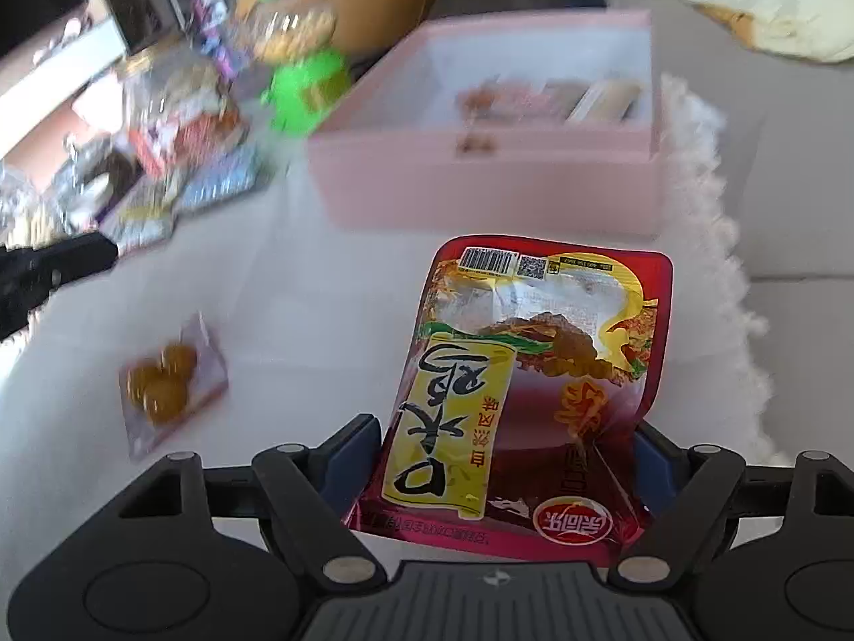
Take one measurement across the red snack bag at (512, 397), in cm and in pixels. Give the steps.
Actual size ≈ 6.9 cm
Endpoints: (399, 385), (646, 412)
Apparent size = √((646 − 399)² + (412 − 385)²) = 248 px
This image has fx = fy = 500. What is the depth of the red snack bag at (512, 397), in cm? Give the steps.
Distance = focal length × actual size ÷ apparent size = 500 × 6.9 ÷ 248 = 13.9 cm
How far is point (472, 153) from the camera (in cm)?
24.6
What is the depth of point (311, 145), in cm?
26.5
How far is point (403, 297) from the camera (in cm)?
26.0
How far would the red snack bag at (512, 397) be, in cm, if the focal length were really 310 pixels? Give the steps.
Distance = focal length × actual size ÷ apparent size = 310 × 6.9 ÷ 248 = 8.6 cm
